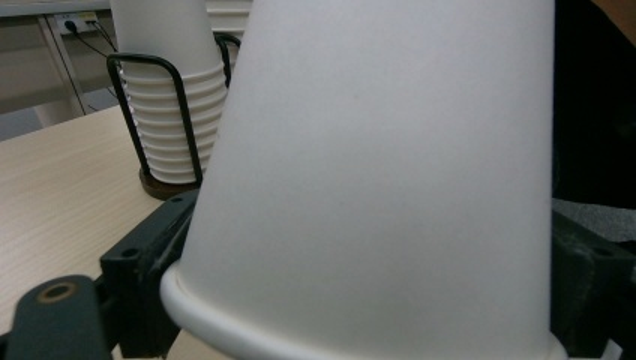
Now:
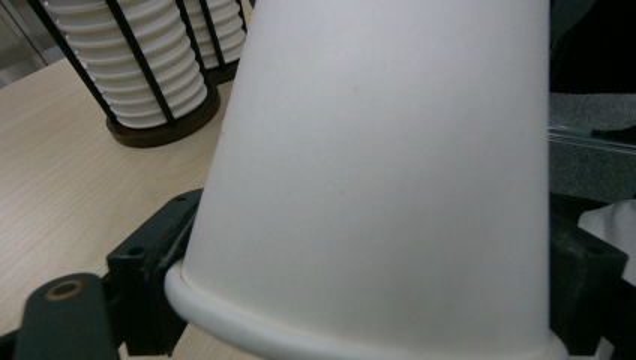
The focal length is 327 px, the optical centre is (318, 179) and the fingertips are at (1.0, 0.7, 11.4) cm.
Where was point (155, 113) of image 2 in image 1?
[187, 172]
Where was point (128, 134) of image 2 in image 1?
[157, 186]
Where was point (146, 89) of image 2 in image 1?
[185, 150]
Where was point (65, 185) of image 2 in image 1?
[90, 225]
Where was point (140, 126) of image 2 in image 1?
[170, 181]
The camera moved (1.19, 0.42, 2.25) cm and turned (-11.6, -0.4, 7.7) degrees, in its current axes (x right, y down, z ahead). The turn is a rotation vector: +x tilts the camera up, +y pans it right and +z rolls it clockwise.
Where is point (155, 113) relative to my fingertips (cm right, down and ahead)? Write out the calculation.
Same point in image 1: (187, 172)
Lens distortion: small
Without the rotation = (187, 172) rotated by (11.6, 0.4, -7.7) degrees = (183, 123)
Shift in x = 183 - 155 = 28 px
Pixels from centre = 183 - 318 = -135 px
Depth = (focal length × move right - pixels from centre × move ahead) / shift = (327 × 1.19 - (-135) × 2.25) / 28 = (389.13 - (-303.75)) / 28 = 692.88 / 28 = 24.7 cm
Right of the camera ≈ -12.4 cm
Down from the camera ≈ -5.1 cm
From the fingertips = (right, down, depth) - fingertips = (-12.4, -5.1, 24.7) - (1.0, 0.7, 11.4) = (-13.4, -5.8, 13.3) cm
Between the fingers? no
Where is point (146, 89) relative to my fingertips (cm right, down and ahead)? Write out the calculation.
Same point in image 1: (185, 150)
Lens distortion: small
Without the rotation = (185, 150) rotated by (11.6, 0.4, -7.7) degrees = (176, 100)
Shift in x = 176 - 146 = 30 px
Pixels from centre = 176 - 318 = -142 px
Depth = (focal length × move right - pixels from centre × move ahead) / shift = (327 × 1.19 - (-142) × 2.25) / 30 = (389.13 - (-319.5)) / 30 = 708.63 / 30 = 23.6 cm
Right of the camera ≈ -12.6 cm
Down from the camera ≈ -6.6 cm
From the fingertips = (right, down, depth) - fingertips = (-12.6, -6.6, 23.6) - (1.0, 0.7, 11.4) = (-13.6, -7.3, 12.2) cm
Between the fingers? no
